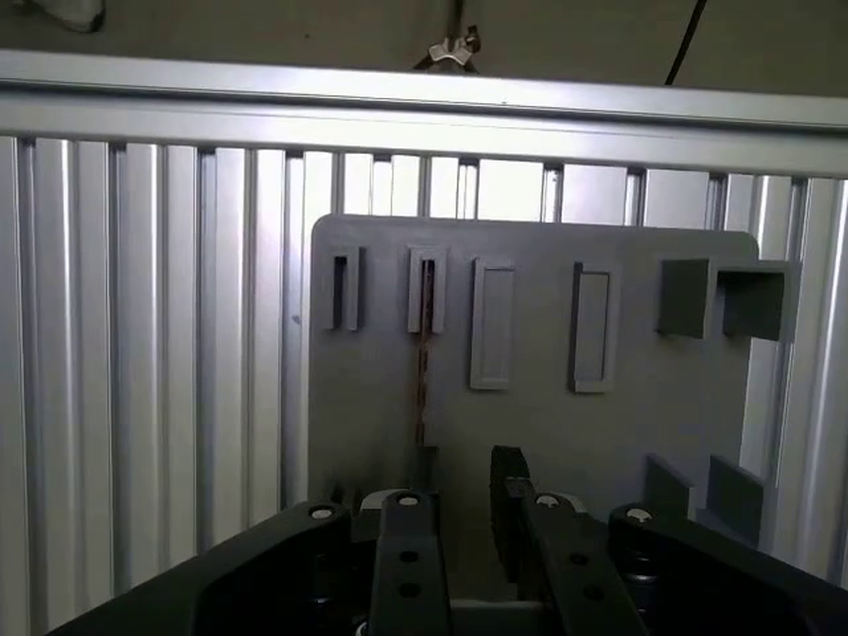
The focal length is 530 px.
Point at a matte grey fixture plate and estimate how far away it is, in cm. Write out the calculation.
Pixel: (672, 404)
Edges: (310, 402), (740, 417)
Span in pixels = √((740 − 310)² + (417 − 402)²) = 430 px
Real span ≈ 20.4 cm
Distance from the camera = focal length × real span / span in pixels = 530 × 20.4 / 430 = 25.1 cm
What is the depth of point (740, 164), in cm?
24.5
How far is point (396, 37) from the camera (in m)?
0.963
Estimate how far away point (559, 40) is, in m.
0.993
